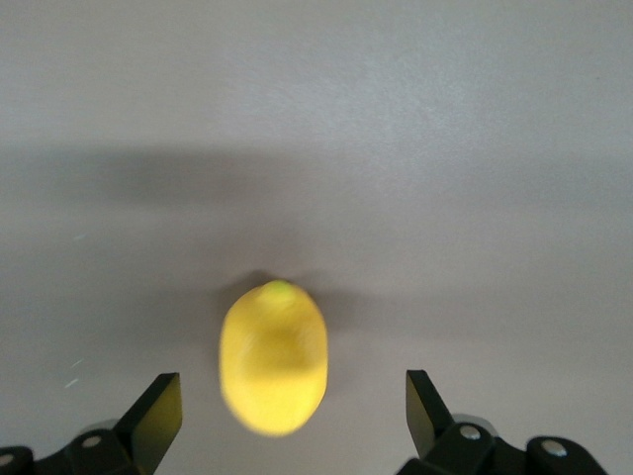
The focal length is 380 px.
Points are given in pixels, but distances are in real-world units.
[request] So how far is the spot at pixel [537, 445] from the spot at pixel [342, 444]? Roughly is fine.
[reply] 21 centimeters.
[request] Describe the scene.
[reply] A yellow, lemon-like object lies on a plain grey surface. Two black gripper jaws reach in from the bottom left and bottom right, and soft shadows fall across the surface.
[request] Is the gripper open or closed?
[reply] The gripper is open, with its two jaws spread apart.
[request] What is the distance between the camera and the spot at pixel [102, 422]? Roughly is fine.
[reply] 26 centimeters.
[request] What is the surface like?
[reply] It is a plain, smooth-looking grey surface with a few small light marks.
[request] I want to know how far the spot at pixel [471, 32] is from the fruit seen at [293, 401]. Roughly is fine.
[reply] 22 centimeters.
[request] Which has more distance from the camera: the fruit seen at [293, 401] or the spot at pixel [342, 444]?
[reply] The spot at pixel [342, 444].
